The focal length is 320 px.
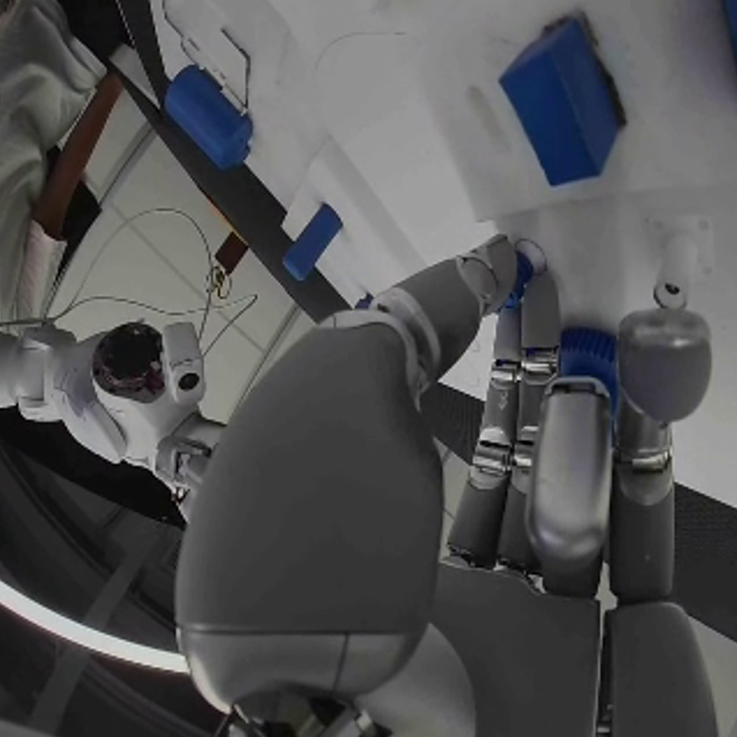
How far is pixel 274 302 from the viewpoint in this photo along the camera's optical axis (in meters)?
1.633

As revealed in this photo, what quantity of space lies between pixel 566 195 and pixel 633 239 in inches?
0.95

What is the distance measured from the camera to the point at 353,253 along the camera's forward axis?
0.198 m

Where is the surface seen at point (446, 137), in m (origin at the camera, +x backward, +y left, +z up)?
(-0.086, -0.022, 0.059)

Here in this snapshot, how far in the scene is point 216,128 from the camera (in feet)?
0.549

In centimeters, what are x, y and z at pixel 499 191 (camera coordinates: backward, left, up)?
(-8.6, -3.9, 4.6)

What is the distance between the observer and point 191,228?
51.94 inches

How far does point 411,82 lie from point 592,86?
5.7cm

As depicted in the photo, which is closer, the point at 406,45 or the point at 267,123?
the point at 406,45

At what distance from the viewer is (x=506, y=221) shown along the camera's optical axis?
10.2cm

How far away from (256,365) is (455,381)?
155.5cm

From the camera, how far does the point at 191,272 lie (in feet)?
4.505

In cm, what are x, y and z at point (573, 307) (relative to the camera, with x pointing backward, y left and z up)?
(-10.7, -8.2, 2.1)

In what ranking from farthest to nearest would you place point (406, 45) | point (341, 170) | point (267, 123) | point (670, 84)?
1. point (267, 123)
2. point (341, 170)
3. point (406, 45)
4. point (670, 84)

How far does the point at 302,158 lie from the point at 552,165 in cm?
16.7

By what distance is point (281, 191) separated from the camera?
0.802 ft

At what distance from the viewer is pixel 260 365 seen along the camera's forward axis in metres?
1.676

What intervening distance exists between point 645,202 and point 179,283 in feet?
5.429

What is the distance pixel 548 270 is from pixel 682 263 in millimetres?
58

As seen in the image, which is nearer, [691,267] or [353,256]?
[691,267]

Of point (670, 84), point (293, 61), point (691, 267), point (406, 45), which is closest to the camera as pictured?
point (670, 84)

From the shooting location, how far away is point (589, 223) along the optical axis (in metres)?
0.074

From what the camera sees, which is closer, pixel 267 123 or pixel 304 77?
pixel 304 77
